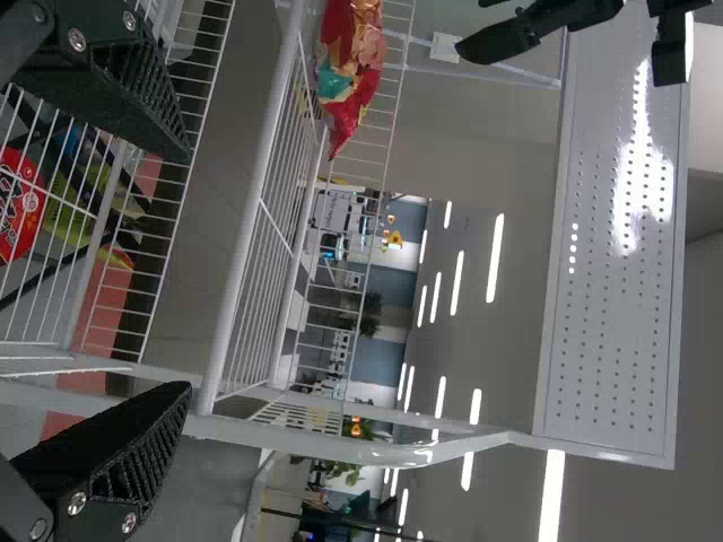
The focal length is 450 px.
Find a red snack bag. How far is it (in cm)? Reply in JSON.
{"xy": [20, 202], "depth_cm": 53.5}
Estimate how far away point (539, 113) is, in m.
1.750
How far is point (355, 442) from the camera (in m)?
0.316
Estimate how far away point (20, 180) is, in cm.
48.1
